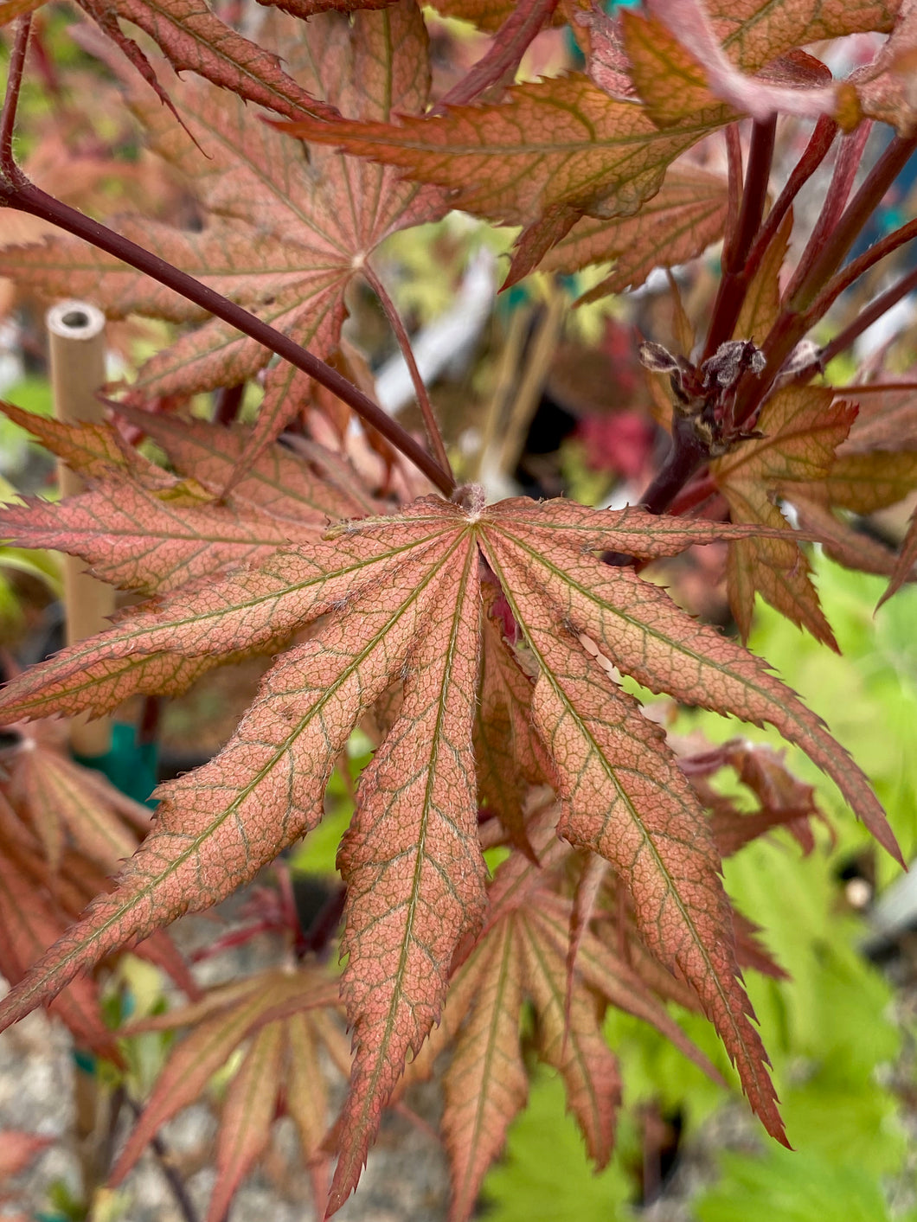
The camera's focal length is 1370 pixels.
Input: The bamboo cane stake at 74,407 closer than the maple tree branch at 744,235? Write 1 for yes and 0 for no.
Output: 0
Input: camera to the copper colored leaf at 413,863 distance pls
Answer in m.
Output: I'd estimate 0.159 m.
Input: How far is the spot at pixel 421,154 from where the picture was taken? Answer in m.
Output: Somewhere near 0.144 m.
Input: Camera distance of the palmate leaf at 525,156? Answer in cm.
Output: Its depth is about 14.9 cm.
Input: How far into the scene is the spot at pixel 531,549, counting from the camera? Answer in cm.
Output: 17.3 cm or so.
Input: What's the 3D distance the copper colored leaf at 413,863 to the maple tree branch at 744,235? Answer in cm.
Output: Roughly 8.8 cm in a straight line.
